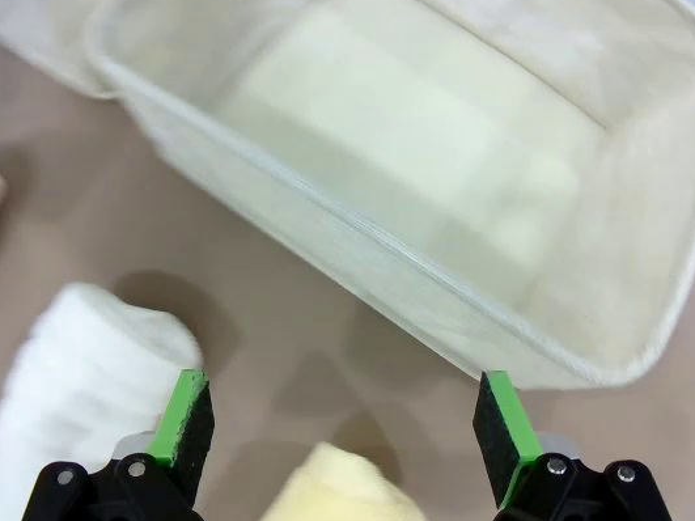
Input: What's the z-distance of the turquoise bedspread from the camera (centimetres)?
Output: No turquoise bedspread in view, so I can't say.
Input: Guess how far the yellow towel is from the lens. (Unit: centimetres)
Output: approximately 20.1 centimeters
